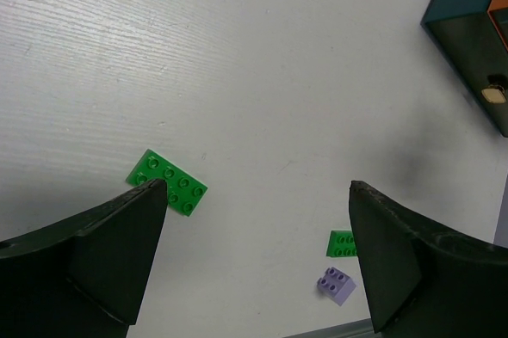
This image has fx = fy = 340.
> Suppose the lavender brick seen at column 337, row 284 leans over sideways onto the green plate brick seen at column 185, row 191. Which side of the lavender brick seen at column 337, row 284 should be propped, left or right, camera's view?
left
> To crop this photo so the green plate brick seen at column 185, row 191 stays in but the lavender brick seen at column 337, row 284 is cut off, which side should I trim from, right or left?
right
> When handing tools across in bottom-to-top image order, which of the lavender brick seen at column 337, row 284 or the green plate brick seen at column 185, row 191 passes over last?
the green plate brick
